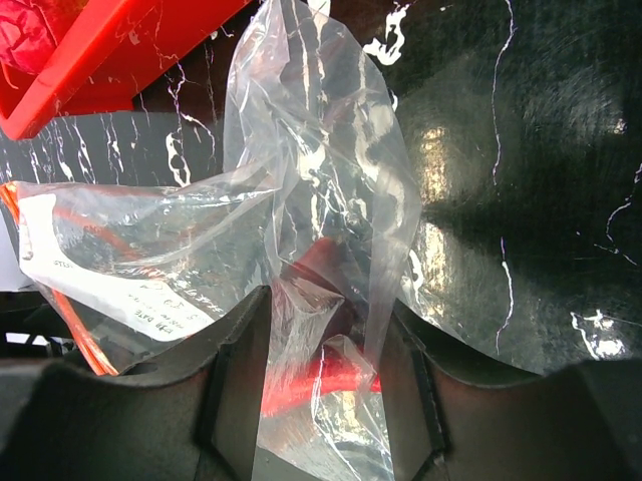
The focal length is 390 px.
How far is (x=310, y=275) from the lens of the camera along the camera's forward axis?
174 millimetres

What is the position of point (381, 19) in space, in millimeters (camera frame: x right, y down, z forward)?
(24, -97, 167)

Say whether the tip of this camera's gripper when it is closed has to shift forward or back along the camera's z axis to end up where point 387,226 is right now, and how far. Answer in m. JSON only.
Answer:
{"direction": "forward", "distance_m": 0.037}

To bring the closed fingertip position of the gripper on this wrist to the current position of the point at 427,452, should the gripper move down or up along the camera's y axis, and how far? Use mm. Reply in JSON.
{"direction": "down", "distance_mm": 18}

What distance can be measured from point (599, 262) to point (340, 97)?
0.13m

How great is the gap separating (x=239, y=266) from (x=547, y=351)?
13.8 centimetres

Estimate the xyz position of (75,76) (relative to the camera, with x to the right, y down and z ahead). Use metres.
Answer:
(-0.124, -0.084, 0.194)

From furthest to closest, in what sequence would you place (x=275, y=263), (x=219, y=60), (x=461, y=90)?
(x=219, y=60), (x=275, y=263), (x=461, y=90)

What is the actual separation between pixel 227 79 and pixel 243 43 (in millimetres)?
30

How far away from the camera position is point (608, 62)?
126 millimetres

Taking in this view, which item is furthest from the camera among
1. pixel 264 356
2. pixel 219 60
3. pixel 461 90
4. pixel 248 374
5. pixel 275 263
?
pixel 219 60

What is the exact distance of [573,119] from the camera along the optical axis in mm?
136

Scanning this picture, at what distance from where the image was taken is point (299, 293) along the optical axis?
0.562 ft

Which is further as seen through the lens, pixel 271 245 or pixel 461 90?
pixel 271 245

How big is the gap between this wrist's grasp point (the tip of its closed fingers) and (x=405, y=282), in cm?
6.3

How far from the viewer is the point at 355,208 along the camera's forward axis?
19.0cm

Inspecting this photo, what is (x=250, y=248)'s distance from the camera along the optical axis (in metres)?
0.18

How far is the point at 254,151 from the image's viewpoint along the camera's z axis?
0.643 feet

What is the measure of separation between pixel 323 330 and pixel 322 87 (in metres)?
0.12

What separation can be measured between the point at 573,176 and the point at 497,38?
0.06m

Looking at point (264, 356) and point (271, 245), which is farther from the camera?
point (271, 245)

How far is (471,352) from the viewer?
0.09m

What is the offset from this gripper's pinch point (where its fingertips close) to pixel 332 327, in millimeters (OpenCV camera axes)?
(5, 16, 21)

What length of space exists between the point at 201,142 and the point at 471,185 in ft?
0.60

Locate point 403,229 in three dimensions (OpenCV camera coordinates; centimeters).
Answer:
(3.7, -0.7, 18.5)

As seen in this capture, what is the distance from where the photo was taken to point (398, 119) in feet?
0.57

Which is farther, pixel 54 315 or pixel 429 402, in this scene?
pixel 54 315
